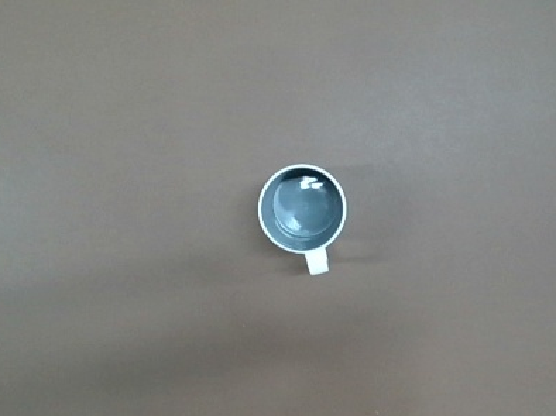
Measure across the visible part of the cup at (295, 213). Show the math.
Physical span ≈ 9.0 cm
Opposite edges: (258, 201), (340, 229)
Span in pixels = √((340 − 258)² + (229 − 201)²) = 87 px
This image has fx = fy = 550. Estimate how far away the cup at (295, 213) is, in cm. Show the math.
Depth = focal length × physical span / span in pixels = 550 × 9.0 / 87 = 56.9 cm
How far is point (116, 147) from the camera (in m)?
0.60
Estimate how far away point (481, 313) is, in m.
0.62
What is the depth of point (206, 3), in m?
0.57
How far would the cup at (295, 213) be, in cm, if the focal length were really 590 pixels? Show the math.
Depth = focal length × physical span / span in pixels = 590 × 9.0 / 87 = 61.0 cm
